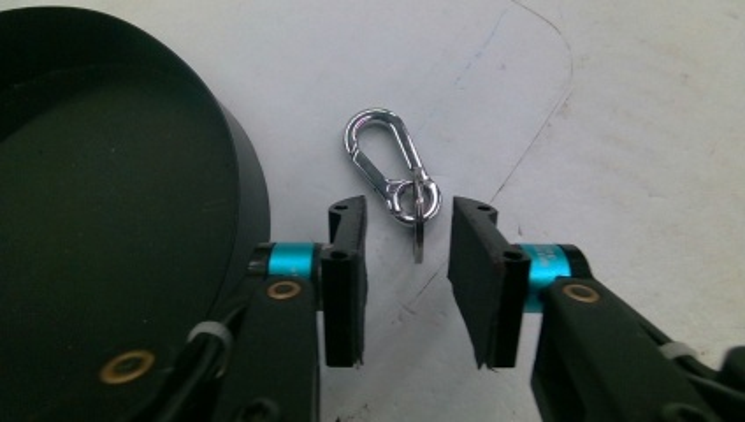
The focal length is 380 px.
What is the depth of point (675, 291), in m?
0.122
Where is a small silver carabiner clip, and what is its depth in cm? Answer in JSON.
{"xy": [392, 189], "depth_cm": 13.4}
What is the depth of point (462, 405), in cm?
11.8
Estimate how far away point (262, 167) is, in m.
0.143
